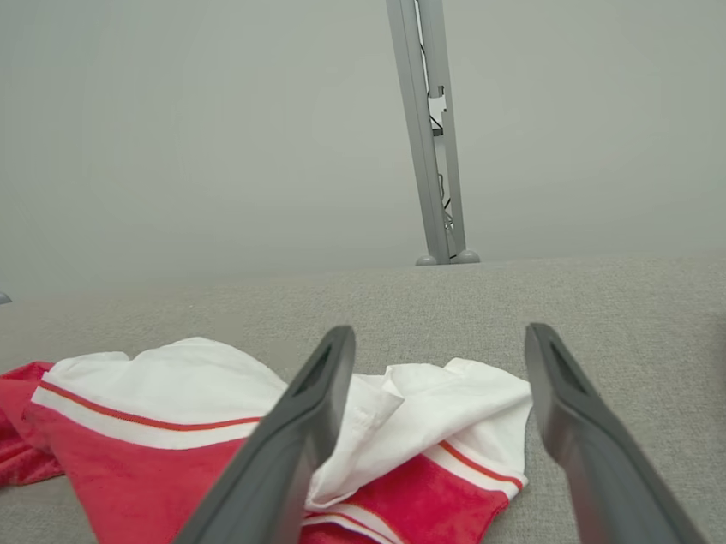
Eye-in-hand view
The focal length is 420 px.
please estimate depth for the grey metal post located at x=420, y=111
(A) 63.6cm
(B) 32.7cm
A
Looking at this photo, is pixel x=85, y=162 farther from the camera than pixel x=708, y=178?
(A) Yes
(B) No
A
Out of pixel x=657, y=369 and pixel x=14, y=341, which one is the farther away?
(A) pixel x=657, y=369
(B) pixel x=14, y=341
B
Can you see whether pixel x=725, y=289 or pixel x=696, y=155 is farther from the camera?
(A) pixel x=725, y=289
(B) pixel x=696, y=155
B
depth from camera for pixel x=23, y=427
(A) 80.8cm
(B) 46.2cm
(C) 15.1cm
(D) 26.4cm
D
